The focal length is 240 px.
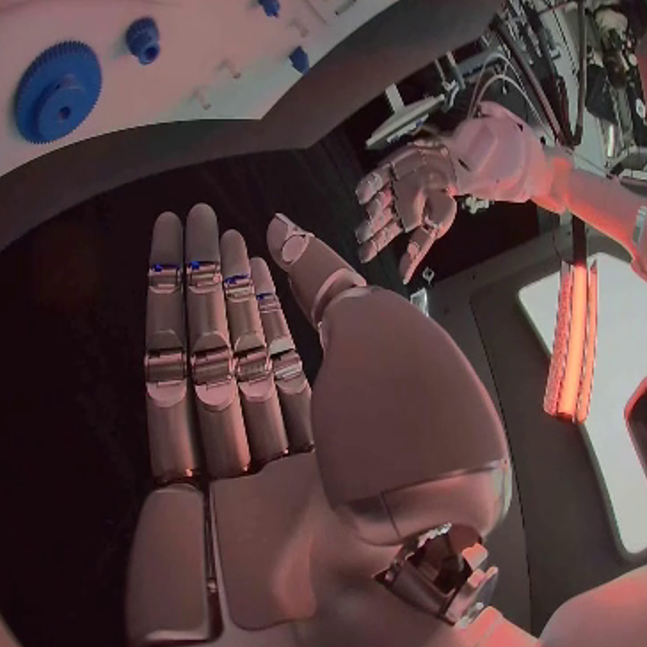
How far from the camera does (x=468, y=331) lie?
208.8 centimetres

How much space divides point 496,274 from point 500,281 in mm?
146

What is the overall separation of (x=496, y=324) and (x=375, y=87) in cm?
217.0

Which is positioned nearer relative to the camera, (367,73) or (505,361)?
(367,73)

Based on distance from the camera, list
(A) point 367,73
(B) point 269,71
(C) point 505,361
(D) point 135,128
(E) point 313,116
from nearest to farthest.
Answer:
(D) point 135,128 < (B) point 269,71 < (A) point 367,73 < (E) point 313,116 < (C) point 505,361

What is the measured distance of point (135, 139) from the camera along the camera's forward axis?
174mm

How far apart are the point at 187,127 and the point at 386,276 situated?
219.1cm

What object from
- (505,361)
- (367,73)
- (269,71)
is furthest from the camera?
(505,361)

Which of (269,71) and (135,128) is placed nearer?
(135,128)

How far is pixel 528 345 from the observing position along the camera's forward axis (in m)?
1.582

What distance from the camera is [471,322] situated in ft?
7.023

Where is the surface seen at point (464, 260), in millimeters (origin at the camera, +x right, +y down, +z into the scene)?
(1831, -646, 2736)

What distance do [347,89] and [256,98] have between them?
26.7 centimetres

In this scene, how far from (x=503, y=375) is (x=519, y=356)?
0.721 feet

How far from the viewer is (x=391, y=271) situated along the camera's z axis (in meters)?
2.398

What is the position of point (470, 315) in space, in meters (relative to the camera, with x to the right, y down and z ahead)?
(1.529, -0.057, 2.221)

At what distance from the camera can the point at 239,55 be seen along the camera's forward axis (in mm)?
171

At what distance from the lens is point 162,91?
0.145m

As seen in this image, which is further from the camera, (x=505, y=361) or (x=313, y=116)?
(x=505, y=361)

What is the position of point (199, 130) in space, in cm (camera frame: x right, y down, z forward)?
(-16.5, -20.2, 25.2)

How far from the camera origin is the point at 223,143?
327 millimetres

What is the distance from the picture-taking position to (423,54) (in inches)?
15.40

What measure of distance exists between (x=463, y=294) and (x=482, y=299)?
266 mm
